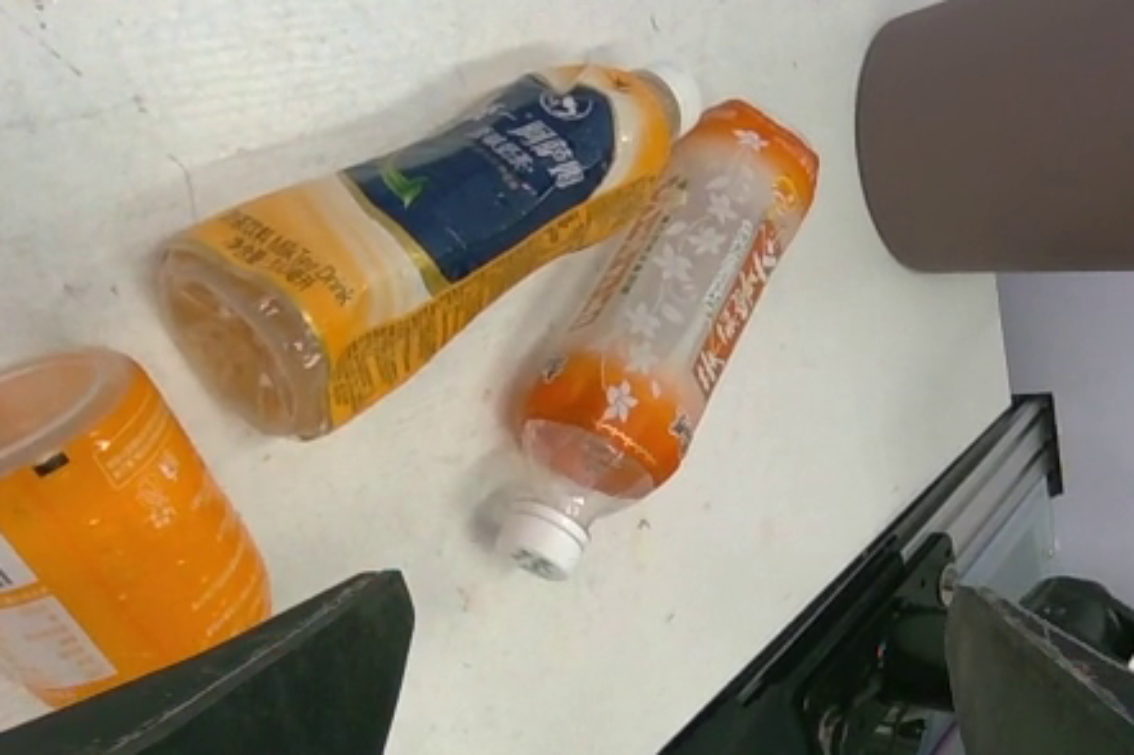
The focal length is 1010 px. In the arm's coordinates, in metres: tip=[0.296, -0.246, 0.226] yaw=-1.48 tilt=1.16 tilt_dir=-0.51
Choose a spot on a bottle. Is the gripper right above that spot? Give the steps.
Bottle: at (613, 410)
Spot straight below the gripper: (199, 546)
Error right in the image ≈ 0.148 m
Error up in the image ≈ 0.040 m
Image right, in the arm's axes = (cos(yaw), sin(yaw)) = (cos(-1.48), sin(-1.48)) = (0.091, -0.996)
Image up, in the arm's axes = (-sin(yaw), cos(yaw)) = (0.996, 0.091)
Move = error right × image right + error up × image up = 0.148 × (0.091, -0.996) + 0.040 × (0.996, 0.091) = (0.053, -0.144) m
Target = tip + move = (0.296, -0.246) + (0.053, -0.144) = (0.349, -0.390) m
Distance to move = √(0.053² + (-0.144)²) = 0.153 m
Lined up (within 0.02 m)? 0.153 ≥ 0.02, so no
